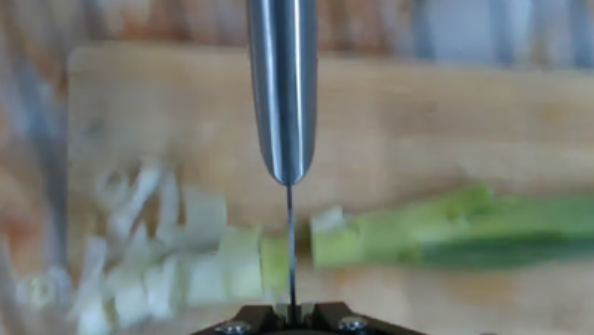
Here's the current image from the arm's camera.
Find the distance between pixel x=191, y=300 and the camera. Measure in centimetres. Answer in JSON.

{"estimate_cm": 33.1}

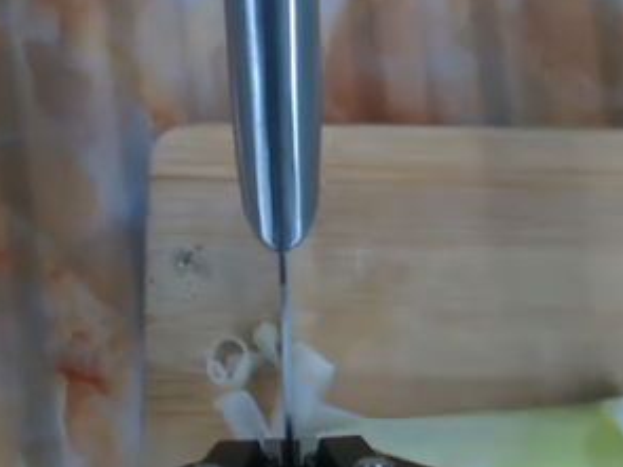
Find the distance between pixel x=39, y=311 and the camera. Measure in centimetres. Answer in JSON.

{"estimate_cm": 31.4}

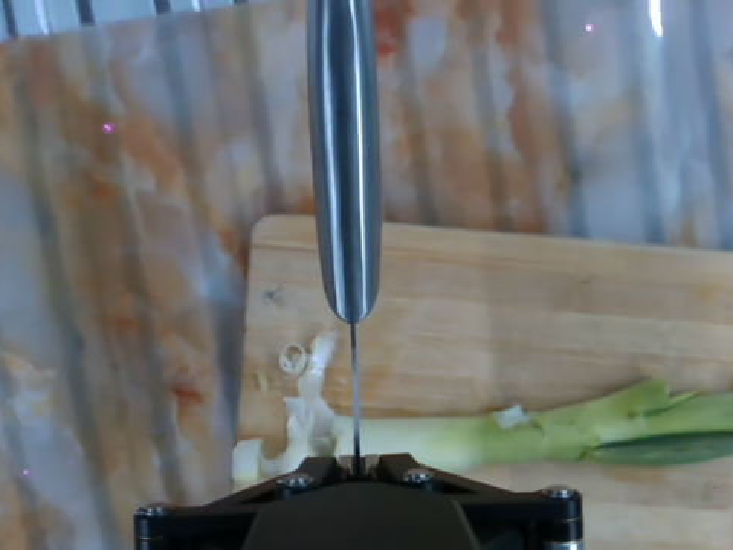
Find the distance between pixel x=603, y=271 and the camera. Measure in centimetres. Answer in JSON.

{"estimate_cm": 36.2}

